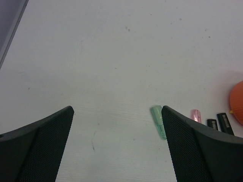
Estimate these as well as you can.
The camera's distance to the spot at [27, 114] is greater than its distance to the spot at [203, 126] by 253mm.
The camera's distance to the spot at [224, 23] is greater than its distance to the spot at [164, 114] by 352mm.
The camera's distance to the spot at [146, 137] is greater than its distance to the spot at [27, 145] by 283mm.
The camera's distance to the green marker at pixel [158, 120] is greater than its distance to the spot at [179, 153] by 258mm.
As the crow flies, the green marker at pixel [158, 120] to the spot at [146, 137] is 50mm.
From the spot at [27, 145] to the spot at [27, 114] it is 320mm.
